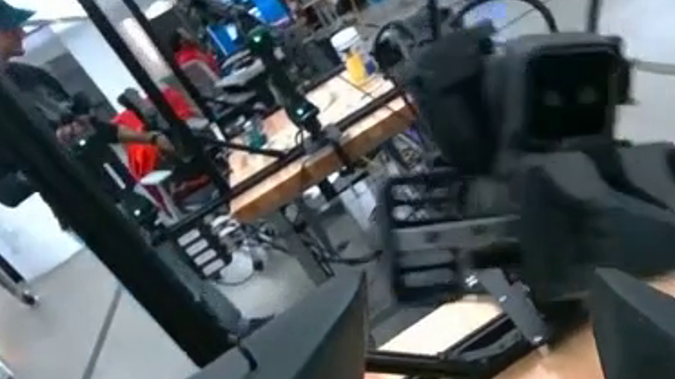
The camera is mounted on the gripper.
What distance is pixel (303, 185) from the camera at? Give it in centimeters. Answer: I'd estimate 192.3 cm.
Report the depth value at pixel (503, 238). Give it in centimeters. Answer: Roughly 23.9 cm.
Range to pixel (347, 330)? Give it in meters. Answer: That's 0.087 m.
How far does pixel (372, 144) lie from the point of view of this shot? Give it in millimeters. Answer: Its depth is about 1936 mm.
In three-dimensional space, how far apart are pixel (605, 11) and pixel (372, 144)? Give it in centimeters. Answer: Best guess: 316.6 cm.
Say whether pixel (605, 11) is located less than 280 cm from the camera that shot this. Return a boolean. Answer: False
